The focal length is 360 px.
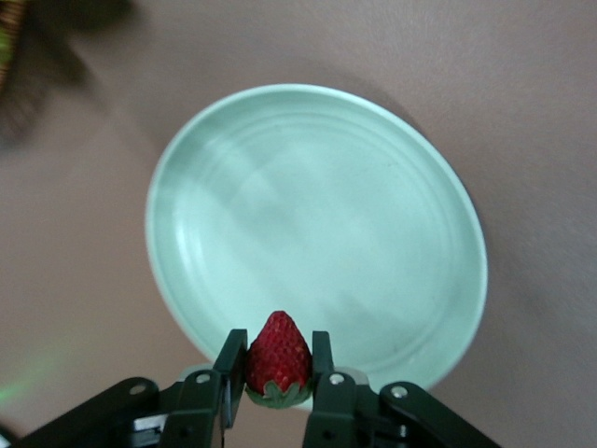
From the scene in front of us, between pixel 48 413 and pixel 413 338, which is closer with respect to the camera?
pixel 413 338

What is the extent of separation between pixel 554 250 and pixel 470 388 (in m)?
0.101

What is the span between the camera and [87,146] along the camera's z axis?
260 mm

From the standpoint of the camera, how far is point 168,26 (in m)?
0.210

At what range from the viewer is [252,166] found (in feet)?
0.706

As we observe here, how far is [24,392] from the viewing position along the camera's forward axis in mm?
418

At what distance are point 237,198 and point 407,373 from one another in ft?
0.482

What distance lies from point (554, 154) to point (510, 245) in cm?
4.9

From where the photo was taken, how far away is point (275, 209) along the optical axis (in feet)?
0.723

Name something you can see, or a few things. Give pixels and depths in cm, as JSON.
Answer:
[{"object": "pale mint-green plate", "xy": [316, 215], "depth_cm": 21.4}, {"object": "red strawberry", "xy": [278, 357], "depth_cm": 13.7}]

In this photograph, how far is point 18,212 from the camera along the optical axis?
1.023 ft

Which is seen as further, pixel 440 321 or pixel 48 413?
pixel 48 413

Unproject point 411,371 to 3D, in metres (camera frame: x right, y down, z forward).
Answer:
(0.065, 0.084, 0.211)

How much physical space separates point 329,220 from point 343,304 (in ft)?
0.181

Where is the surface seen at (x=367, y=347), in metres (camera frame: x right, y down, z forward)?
(0.041, 0.076, 0.228)

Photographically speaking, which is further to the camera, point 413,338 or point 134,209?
point 134,209

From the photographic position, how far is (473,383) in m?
0.222

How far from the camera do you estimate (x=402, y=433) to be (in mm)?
103
